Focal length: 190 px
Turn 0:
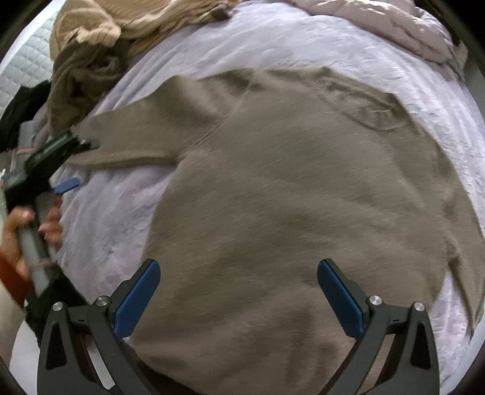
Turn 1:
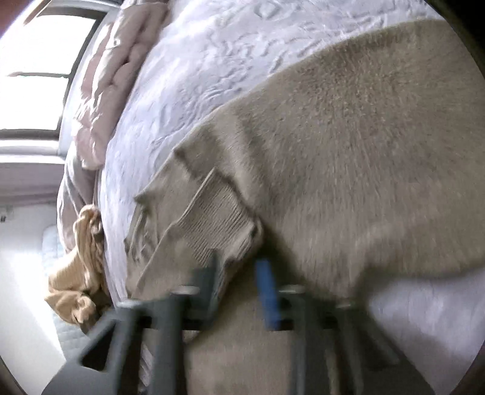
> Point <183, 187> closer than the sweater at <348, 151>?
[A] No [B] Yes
[A]
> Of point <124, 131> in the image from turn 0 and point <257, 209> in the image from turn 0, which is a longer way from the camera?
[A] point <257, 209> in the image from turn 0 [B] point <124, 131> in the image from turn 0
[B]
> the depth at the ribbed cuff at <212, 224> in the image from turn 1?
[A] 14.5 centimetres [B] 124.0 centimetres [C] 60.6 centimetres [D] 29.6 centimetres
[A]
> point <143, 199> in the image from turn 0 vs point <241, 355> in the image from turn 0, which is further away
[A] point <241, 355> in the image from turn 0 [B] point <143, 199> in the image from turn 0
[B]
